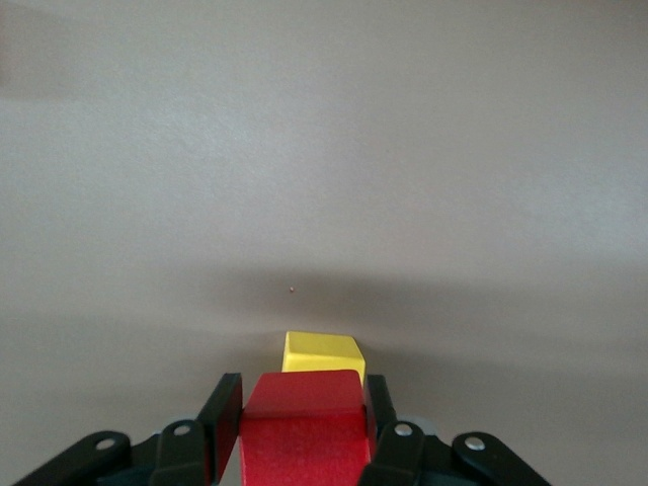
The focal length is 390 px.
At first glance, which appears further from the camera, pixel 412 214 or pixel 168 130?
pixel 412 214

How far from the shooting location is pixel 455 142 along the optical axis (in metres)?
0.287

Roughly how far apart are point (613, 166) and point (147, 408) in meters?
0.395

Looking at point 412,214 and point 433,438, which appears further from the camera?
point 412,214

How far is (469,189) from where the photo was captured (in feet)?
0.957

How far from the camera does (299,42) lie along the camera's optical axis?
0.880 ft

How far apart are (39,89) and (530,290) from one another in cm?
37.5

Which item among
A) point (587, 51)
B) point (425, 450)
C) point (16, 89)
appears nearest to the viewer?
point (425, 450)

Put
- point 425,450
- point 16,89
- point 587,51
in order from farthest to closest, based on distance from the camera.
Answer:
point 587,51 > point 16,89 > point 425,450

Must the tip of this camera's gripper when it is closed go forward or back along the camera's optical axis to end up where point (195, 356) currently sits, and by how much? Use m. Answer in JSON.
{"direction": "forward", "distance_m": 0.117}

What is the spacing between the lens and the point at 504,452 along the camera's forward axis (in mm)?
104

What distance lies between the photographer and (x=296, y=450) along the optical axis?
15.4cm

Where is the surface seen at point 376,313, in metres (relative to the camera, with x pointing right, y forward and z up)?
(0.037, 0.293, -0.049)

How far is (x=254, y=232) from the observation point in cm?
27.7

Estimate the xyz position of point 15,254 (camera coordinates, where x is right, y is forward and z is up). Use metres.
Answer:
(-0.209, 0.260, -0.005)

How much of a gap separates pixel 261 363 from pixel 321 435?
0.464 feet

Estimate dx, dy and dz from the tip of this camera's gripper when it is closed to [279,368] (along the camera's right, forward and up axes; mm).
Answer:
(-25, 125, -27)

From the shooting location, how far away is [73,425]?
0.275 meters

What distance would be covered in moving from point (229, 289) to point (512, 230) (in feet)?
0.711

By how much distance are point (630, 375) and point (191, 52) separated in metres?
0.421

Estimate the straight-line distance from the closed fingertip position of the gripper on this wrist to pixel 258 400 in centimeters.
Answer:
1.9

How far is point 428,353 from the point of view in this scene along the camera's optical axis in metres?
0.301

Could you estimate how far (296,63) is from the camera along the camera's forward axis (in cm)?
26.9

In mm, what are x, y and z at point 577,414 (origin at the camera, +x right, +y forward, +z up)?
(207, 321, -138)

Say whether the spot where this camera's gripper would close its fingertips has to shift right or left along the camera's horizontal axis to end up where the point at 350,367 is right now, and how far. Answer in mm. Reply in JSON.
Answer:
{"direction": "right", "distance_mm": 25}

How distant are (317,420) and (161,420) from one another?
0.182m

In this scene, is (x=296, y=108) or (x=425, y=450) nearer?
(x=425, y=450)
